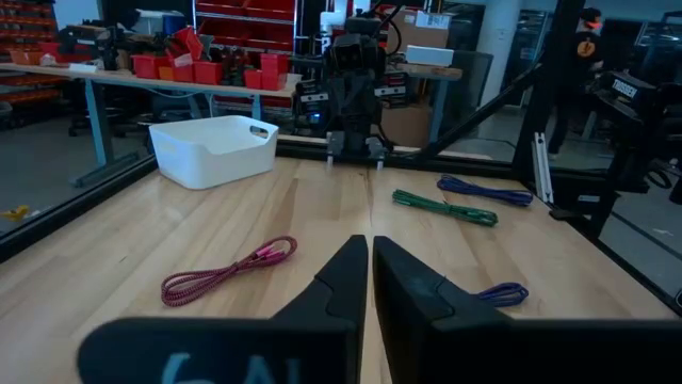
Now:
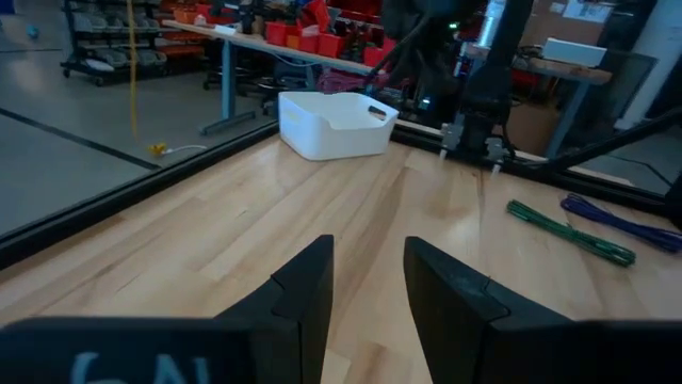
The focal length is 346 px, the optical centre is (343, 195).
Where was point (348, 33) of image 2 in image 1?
[224, 59]
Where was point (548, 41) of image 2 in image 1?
[408, 47]
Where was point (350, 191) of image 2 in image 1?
[241, 212]
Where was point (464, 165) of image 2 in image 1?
[351, 167]
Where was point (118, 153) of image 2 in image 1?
out of view
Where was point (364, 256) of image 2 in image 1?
[262, 272]
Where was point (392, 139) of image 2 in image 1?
[278, 154]
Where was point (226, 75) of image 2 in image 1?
[95, 117]
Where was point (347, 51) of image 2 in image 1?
[227, 77]
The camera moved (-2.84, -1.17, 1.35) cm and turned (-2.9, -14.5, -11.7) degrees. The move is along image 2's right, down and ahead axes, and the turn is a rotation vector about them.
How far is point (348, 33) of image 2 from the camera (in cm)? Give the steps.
Match in image 1: (224, 59)
Lens distortion: small
Without the rotation = (224, 59) rotated by (2.9, 14.5, 11.7) degrees = (344, 32)
Parallax in x = 344 - 348 = -4 px, too small to triangulate
Estimated depth: about 231.4 cm
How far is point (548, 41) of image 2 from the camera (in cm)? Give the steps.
Match in image 1: (408, 47)
Lens distortion: small
Without the rotation = (408, 47) rotated by (2.9, 14.5, 11.7) degrees = (543, 38)
Parallax in x = 543 - 548 = -5 px, too small to triangulate
Estimated depth: about 190.6 cm
